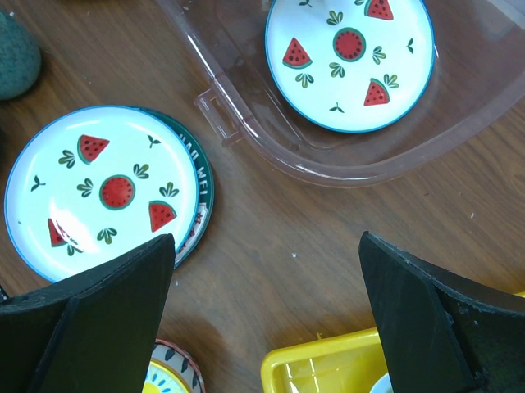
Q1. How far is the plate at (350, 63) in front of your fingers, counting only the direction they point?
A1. 0.296 m

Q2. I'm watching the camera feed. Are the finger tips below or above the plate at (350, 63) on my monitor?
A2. below

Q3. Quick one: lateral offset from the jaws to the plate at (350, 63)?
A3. right by 0.100 m

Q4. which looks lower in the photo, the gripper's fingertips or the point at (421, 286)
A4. the point at (421, 286)

